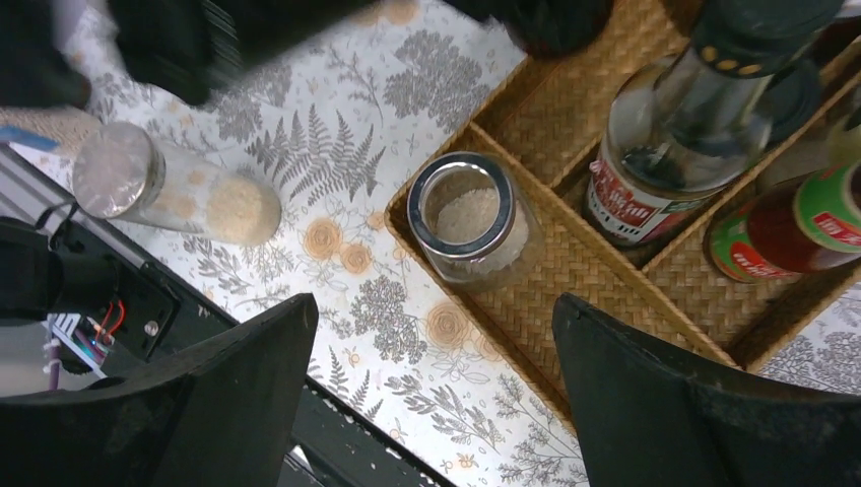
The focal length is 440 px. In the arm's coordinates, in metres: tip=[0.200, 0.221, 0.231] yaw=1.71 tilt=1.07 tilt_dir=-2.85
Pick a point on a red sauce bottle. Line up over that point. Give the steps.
Red sauce bottle: pixel (801, 223)
Where the gripper would land: (508, 315)
Offset right in the image: about 0.154 m
Offset up in the image: about 0.039 m
Image right, in the arm's axes = (cos(yaw), sin(yaw)) = (cos(1.71), sin(1.71)) = (-0.139, 0.990)
Image up, in the arm's axes = (-sin(yaw), cos(yaw)) = (-0.990, -0.139)
Move = offset right * image right + offset up * image up = 0.154 * (-0.139, 0.990) + 0.039 * (-0.990, -0.139) = (-0.060, 0.147) m
New position = tip + move = (0.200, 0.221) + (-0.060, 0.147) = (0.140, 0.368) m
Length of the move = sqrt((-0.060)^2 + 0.147^2) = 0.159 m
Lined up before moving (within 0.02 m)? 0.159 >= 0.02, so no
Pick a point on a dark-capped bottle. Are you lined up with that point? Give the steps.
Dark-capped bottle: pixel (690, 132)
Where the gripper would land: (508, 315)
Offset right in the image: about 0.094 m
Offset up in the image: about 0.067 m
Image right, in the arm's axes = (cos(yaw), sin(yaw)) = (cos(1.71), sin(1.71)) = (-0.139, 0.990)
Image up, in the arm's axes = (-sin(yaw), cos(yaw)) = (-0.990, -0.139)
Move = offset right * image right + offset up * image up = 0.094 * (-0.139, 0.990) + 0.067 * (-0.990, -0.139) = (-0.079, 0.084) m
New position = tip + move = (0.200, 0.221) + (-0.079, 0.084) = (0.121, 0.305) m
Length of the move = sqrt((-0.079)^2 + 0.084^2) = 0.115 m
Lined up (within 0.02 m)? 0.115 >= 0.02, so no
